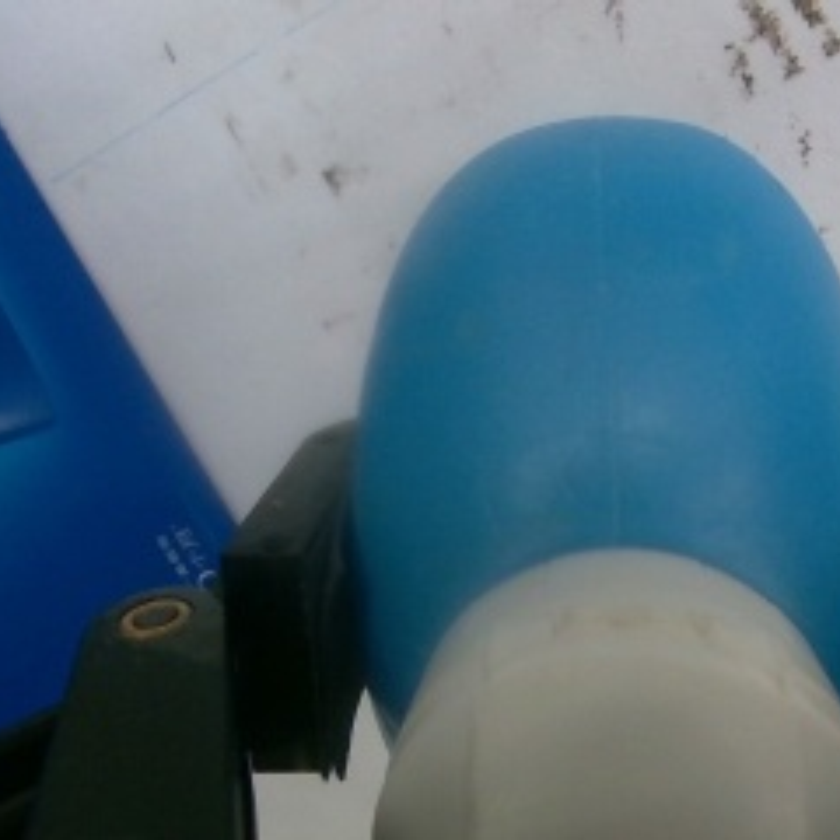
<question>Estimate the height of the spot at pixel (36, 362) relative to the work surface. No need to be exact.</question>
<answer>43 mm.</answer>
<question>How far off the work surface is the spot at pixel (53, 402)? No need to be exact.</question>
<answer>45 mm.</answer>
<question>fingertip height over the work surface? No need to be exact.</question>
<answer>118 mm.</answer>
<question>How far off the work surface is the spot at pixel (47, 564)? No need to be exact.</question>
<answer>74 mm.</answer>
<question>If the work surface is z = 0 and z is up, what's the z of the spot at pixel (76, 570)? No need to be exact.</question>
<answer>68 mm.</answer>
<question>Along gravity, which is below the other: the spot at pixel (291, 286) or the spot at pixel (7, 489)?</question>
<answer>The spot at pixel (291, 286).</answer>
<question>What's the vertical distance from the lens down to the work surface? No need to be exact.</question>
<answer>226 mm.</answer>
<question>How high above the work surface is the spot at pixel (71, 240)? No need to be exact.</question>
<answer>0 mm.</answer>
